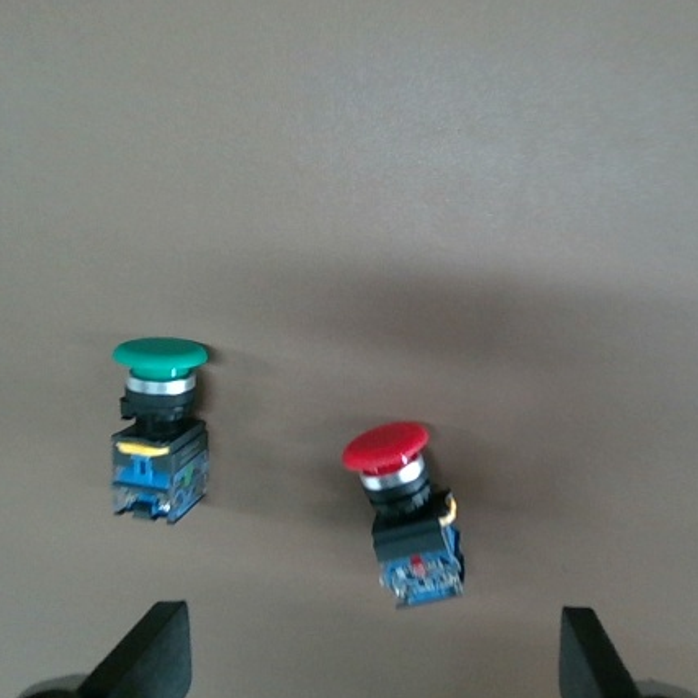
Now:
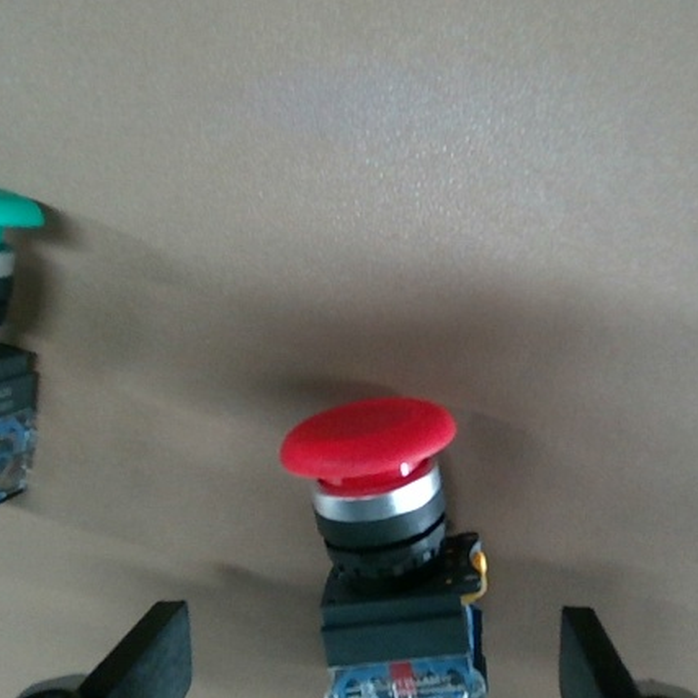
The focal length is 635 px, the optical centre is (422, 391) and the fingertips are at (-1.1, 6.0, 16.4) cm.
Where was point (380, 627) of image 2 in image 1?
[402, 540]
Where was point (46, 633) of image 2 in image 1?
[228, 570]
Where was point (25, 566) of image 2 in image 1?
[211, 535]
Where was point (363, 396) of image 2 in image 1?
[380, 422]
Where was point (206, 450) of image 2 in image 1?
[301, 461]
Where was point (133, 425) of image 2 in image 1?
[259, 453]
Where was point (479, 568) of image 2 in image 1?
[451, 506]
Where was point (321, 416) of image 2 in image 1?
[359, 436]
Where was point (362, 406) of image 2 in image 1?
[379, 429]
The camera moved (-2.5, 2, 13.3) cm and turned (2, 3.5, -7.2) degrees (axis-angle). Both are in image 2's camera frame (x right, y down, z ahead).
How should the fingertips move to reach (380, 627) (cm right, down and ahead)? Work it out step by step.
In image 1: (402, 540)
Lens distortion: small
Without the rotation = (402, 540) rotated by (-2, -3.5, 7.2) degrees = (343, 558)
Shift in y = 558 - 627 = -69 px
Pixels from centre = 558 - 391 = 167 px
Depth = (focal length * move down - pixels from centre * move ahead) / shift = (635 * 2 - 167 * 13.3) / (-69) = (1270 - 2221.1) / (-69) = -951.1 / (-69) = 13.8 cm
Right of the camera = (x - centre x) * depth / focal length = (380 - 422) * 13.8 / 635 = -0.9 cm
Down from the camera = (y - centre y) * depth / focal length = (627 - 391) * 13.8 / 635 = 5.1 cm
From the fingertips = (right, down, depth) - fingertips = (-0.9, 5.1, 13.8) - (-1.1, 6.0, 16.4) = (0.2, -0.9, -2.6) cm
Between the fingers? maybe
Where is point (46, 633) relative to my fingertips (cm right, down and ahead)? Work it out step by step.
In image 1: (228, 570)
Lens distortion: small
Without the rotation = (228, 570) rotated by (-2, -3.5, 7.2) degrees = (159, 569)
Shift in x = 159 - 46 = 113 px
Pixels from centre = 159 - 422 = -263 px
Depth = (focal length * move right - pixels from centre * move ahead) / shift = (635 * (-2.5) - (-263) * 13.3) / 113 = (-1587.5 - (-3497.9)) / 113 = 1910.4 / 113 = 16.9 cm
Right of the camera = (x - centre x) * depth / focal length = (46 - 422) * 16.9 / 635 = -10.0 cm
Down from the camera = (y - centre y) * depth / focal length = (633 - 391) * 16.9 / 635 = 6.4 cm
From the fingertips = (right, down, depth) - fingertips = (-10.0, 6.4, 16.9) - (-1.1, 6.0, 16.4) = (-8.9, 0.4, 0.5) cm
Between the fingers? no
